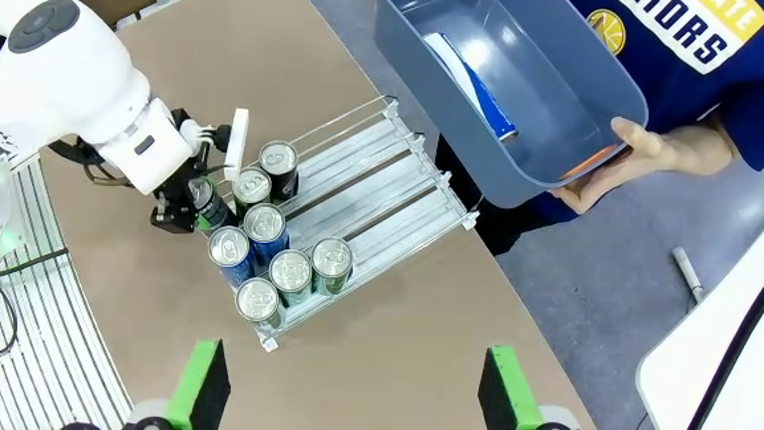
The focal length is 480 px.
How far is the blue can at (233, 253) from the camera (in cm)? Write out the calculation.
Actual size ≈ 4.7 cm
Edges: (217, 265), (249, 243)
Size in pixels = √((249 − 217)² + (265 − 243)²) = 39 px
Distance = focal length × actual size ÷ size in pixels = 480 × 4.7 ÷ 39 = 57.8 cm
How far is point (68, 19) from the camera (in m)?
0.316
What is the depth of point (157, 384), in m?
0.645
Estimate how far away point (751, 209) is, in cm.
183.8
